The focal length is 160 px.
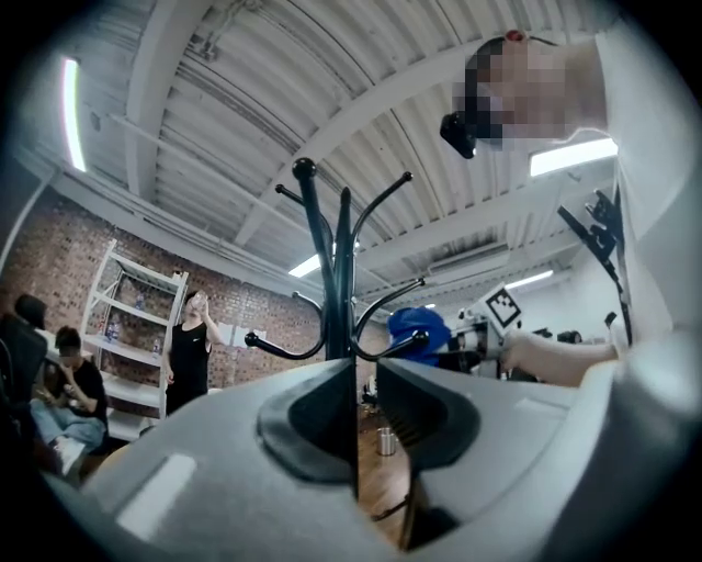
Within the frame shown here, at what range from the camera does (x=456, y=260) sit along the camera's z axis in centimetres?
240.1

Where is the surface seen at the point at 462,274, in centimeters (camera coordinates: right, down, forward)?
(187.7, -8.9, 260.7)

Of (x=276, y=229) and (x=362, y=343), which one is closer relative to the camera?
(x=276, y=229)

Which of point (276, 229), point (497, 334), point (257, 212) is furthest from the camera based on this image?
point (276, 229)

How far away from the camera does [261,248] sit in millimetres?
2433

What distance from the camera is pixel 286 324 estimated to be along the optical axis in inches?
104.23

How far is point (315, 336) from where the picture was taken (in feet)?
9.96

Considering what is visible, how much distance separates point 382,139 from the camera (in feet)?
3.60

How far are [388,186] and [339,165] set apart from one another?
525 mm

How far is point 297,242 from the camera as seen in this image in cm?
231.8

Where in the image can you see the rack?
[335, 276]

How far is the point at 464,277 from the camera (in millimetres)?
2732

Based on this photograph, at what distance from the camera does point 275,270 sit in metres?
2.33

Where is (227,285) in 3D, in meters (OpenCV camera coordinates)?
(-1.850, 0.086, 2.055)

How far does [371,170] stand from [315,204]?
5.130 ft

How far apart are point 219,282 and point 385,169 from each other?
252.2cm

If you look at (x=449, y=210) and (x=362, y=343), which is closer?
(x=449, y=210)

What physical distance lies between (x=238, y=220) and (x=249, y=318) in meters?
1.41
